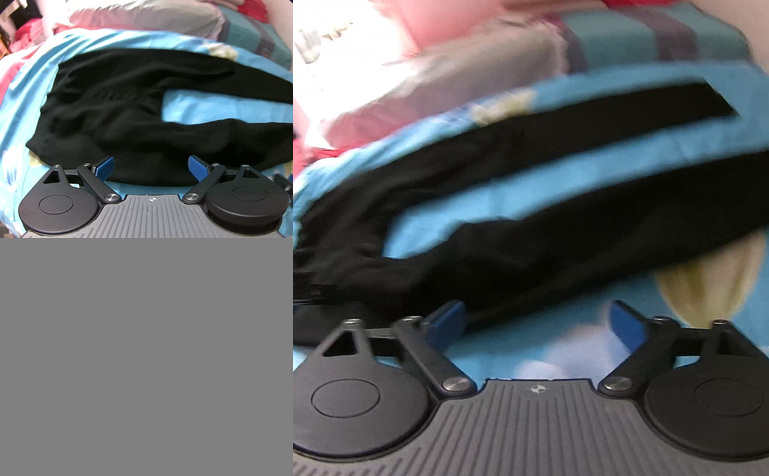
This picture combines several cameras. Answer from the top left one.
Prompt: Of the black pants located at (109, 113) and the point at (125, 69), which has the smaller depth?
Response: The black pants located at (109, 113).

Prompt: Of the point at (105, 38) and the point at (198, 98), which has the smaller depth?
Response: The point at (198, 98).

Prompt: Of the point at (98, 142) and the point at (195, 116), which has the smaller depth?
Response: The point at (98, 142).

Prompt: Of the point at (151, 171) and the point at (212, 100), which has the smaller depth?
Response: The point at (151, 171).

